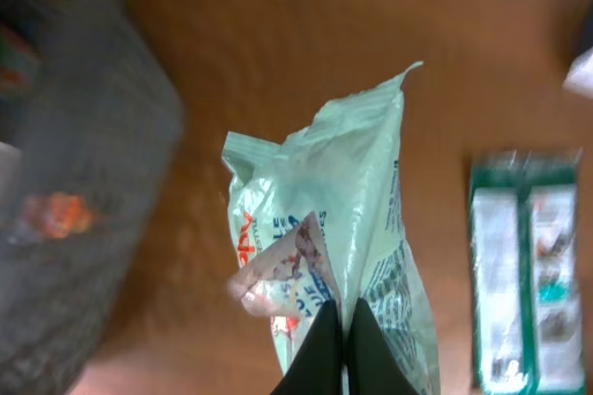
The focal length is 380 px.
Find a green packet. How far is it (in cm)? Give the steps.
Pixel: (527, 338)
Endpoints: (473, 274), (574, 272)
Apparent span = √((574 − 473)² + (274 − 272)²) = 101 px
Actual span ≈ 12.5 cm
Depth = focal length × actual span ÷ apparent span = 380 × 12.5 ÷ 101 = 47.0 cm
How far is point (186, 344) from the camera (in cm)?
42.0
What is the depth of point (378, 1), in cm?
45.2
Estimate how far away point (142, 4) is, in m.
0.417
